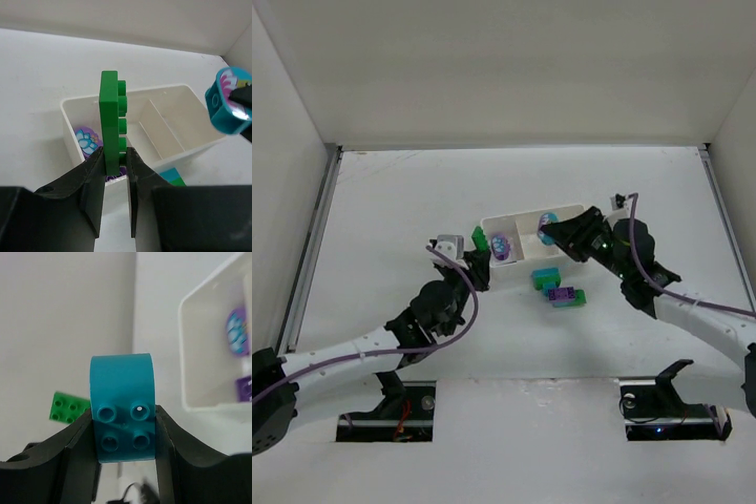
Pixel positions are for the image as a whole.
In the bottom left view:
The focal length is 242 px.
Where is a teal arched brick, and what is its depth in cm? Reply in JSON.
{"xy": [122, 378], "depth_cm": 12.1}
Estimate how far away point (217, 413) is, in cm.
37.3
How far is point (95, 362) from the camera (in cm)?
12.5
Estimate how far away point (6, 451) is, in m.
0.703
